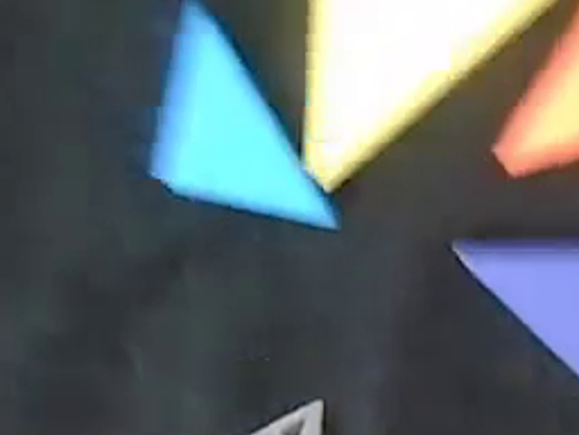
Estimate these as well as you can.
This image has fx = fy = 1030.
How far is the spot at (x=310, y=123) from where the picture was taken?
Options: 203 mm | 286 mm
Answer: 203 mm
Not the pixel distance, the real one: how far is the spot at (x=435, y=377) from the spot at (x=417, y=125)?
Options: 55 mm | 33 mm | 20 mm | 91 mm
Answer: 55 mm
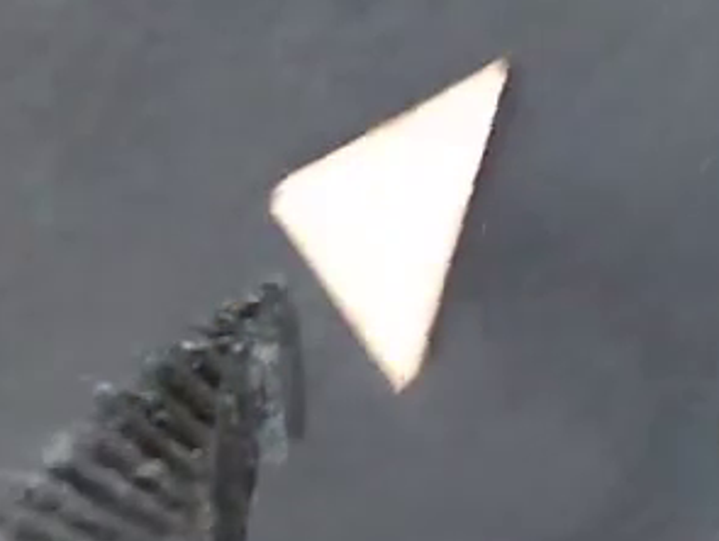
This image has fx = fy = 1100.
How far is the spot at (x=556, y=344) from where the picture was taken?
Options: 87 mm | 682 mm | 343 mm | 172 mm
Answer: 172 mm
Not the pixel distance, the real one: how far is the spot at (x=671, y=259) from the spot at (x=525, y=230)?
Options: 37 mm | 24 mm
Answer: 24 mm
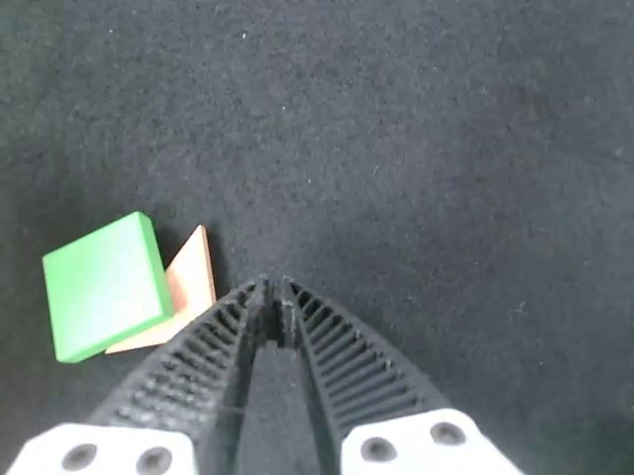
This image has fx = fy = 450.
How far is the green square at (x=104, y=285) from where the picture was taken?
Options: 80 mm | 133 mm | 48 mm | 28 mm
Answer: 133 mm
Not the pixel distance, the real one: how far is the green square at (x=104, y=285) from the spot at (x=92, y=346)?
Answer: 18 mm
